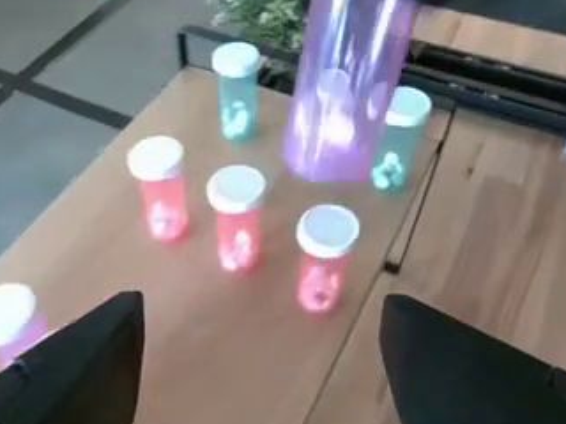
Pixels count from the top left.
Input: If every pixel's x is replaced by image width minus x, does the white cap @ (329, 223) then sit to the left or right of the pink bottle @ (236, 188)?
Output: left
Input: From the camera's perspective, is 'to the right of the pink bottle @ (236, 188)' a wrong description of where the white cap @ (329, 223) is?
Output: no
